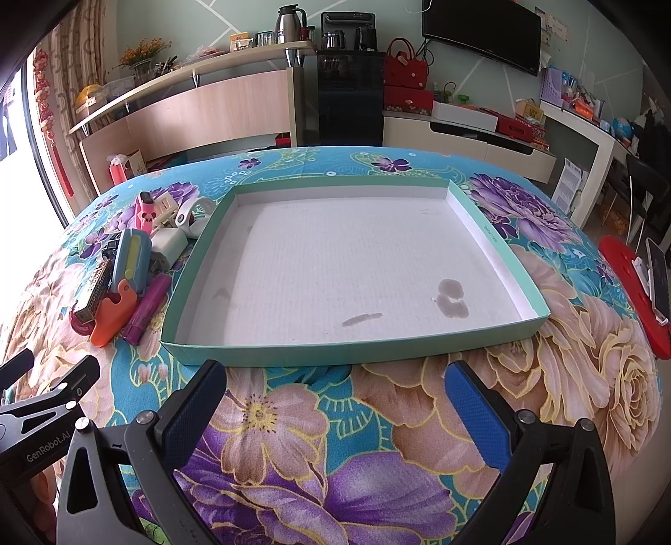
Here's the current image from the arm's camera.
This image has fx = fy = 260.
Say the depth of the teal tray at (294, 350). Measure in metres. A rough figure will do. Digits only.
0.15
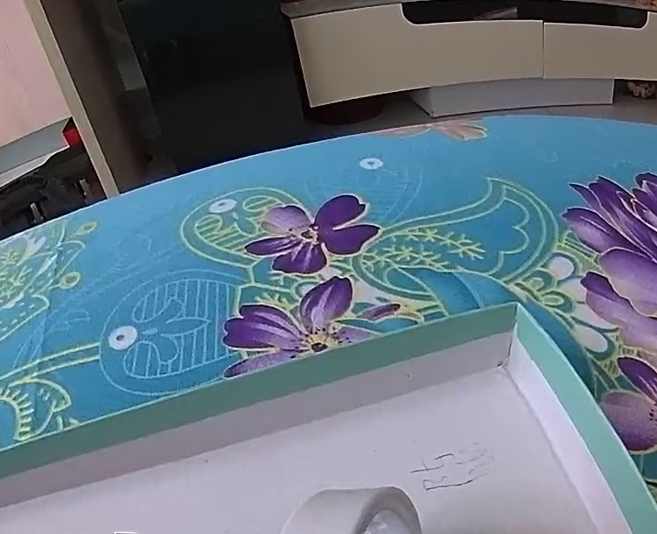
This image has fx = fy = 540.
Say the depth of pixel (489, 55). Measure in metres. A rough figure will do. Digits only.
1.27
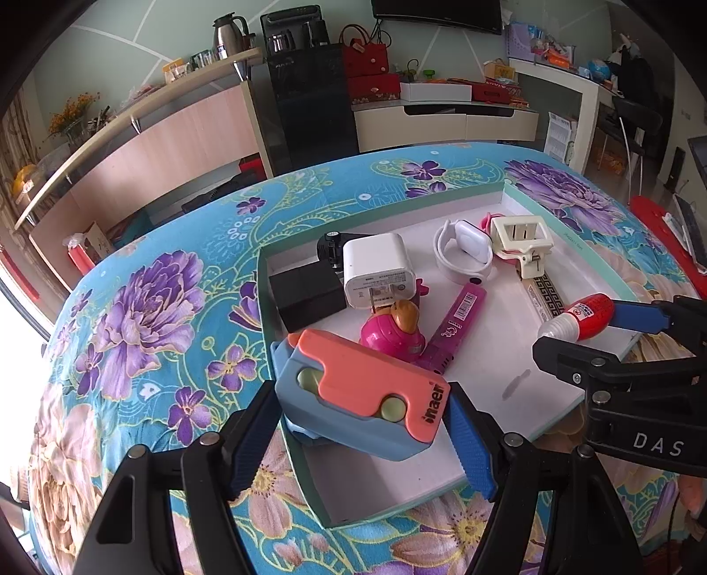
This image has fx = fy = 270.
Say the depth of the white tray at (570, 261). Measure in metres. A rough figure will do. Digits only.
0.22
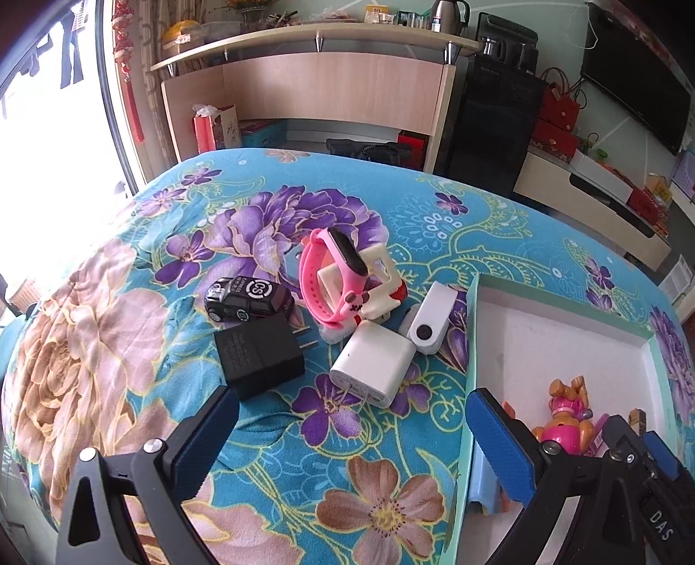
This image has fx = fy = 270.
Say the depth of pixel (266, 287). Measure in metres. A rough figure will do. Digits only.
0.19
